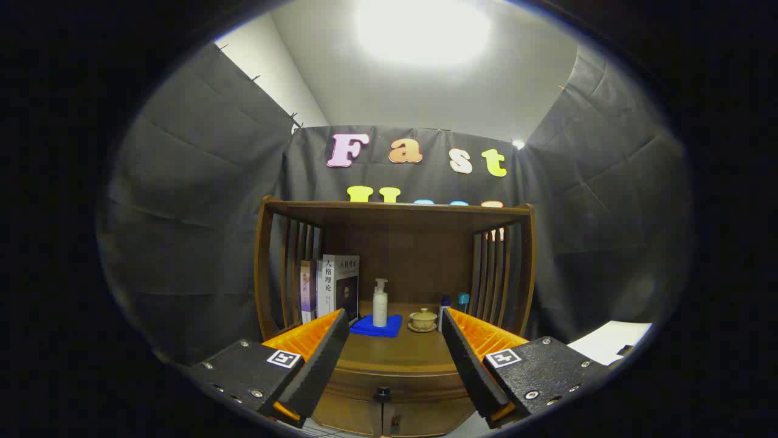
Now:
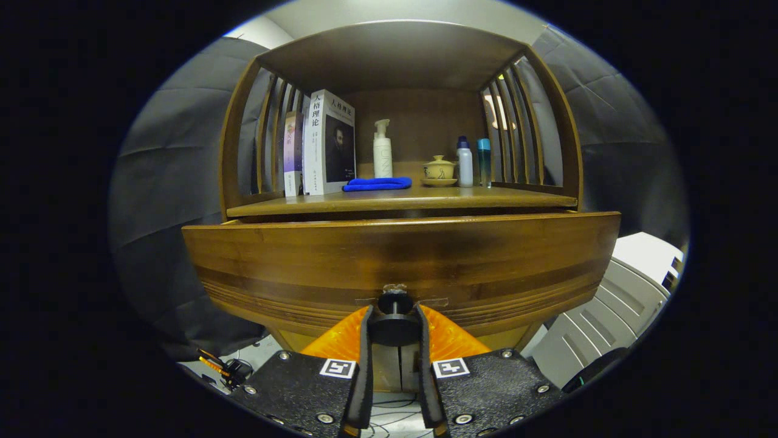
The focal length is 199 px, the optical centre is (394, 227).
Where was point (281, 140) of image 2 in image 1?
[298, 285]
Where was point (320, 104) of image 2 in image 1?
[332, 270]
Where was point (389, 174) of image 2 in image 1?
[384, 321]
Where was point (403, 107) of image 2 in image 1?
[402, 252]
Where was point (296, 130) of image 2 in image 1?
[311, 280]
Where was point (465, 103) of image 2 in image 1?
[458, 249]
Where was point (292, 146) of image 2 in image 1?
[307, 293]
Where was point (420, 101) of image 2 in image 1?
[418, 246]
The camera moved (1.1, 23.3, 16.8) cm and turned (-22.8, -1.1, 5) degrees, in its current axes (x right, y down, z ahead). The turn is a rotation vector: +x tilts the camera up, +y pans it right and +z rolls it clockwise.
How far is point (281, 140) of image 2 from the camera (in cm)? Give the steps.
Same point in image 1: (298, 285)
Lens distortion: too large to triangulate
Depth by eye ≈ 36.2 cm
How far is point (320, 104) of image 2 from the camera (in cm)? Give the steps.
Same point in image 1: (332, 270)
Lens distortion: too large to triangulate
Depth by eye ≈ 31.0 cm
